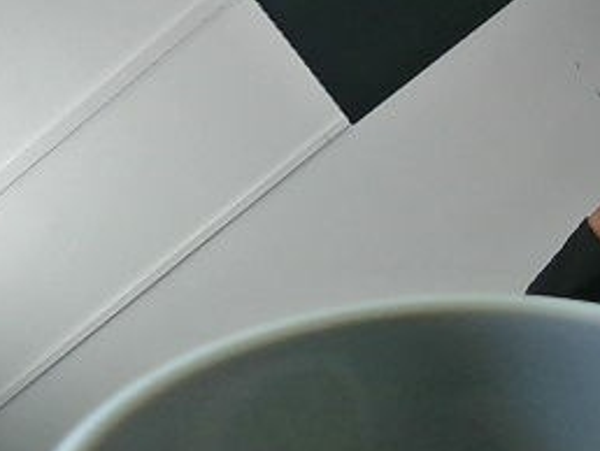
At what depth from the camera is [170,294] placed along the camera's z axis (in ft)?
9.278

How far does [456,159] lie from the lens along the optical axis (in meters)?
2.706

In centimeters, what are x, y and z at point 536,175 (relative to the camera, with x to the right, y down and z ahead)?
(60.4, -12.8, 271.7)

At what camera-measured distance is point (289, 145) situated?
270.1 cm

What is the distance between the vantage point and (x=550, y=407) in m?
0.131

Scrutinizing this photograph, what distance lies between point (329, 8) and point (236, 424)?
1.875 feet

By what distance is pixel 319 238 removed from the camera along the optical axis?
2777 millimetres

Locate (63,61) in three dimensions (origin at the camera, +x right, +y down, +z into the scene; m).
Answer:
(-0.570, -0.398, 2.641)

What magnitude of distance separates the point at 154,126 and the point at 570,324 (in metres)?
2.605

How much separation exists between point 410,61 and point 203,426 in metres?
0.566

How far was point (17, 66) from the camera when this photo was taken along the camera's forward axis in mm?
2646

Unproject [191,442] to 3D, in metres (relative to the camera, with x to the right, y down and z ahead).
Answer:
(-0.012, 0.025, 0.124)

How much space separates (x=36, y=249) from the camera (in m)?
2.790

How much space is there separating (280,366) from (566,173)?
2.678 metres

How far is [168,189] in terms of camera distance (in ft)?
8.988

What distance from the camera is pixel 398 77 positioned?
0.673 m
